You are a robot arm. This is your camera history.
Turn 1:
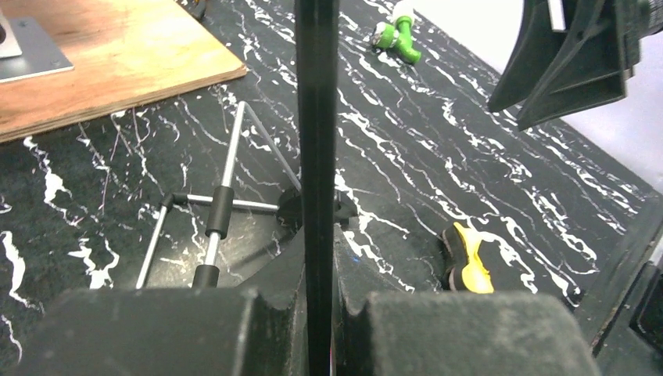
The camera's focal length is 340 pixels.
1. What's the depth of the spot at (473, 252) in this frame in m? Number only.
0.312
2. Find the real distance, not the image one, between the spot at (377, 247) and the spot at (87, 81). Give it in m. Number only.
0.328
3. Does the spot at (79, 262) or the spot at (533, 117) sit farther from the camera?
spot at (533, 117)
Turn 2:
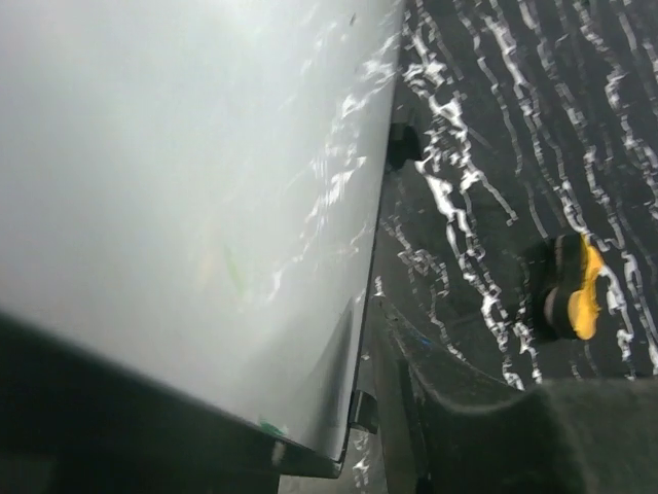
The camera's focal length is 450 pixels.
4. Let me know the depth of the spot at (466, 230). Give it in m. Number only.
0.284
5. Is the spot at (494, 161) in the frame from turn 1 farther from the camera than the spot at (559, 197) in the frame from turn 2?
Yes.
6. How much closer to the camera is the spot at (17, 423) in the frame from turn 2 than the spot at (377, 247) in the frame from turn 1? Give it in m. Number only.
0.286
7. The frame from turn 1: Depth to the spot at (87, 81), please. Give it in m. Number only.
0.332
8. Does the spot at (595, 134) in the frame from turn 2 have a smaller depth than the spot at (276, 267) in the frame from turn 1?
No.
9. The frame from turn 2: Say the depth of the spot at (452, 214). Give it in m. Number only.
0.282
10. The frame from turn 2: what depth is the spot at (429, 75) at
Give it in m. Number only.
0.310
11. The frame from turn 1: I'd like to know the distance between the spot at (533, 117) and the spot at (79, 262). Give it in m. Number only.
0.385
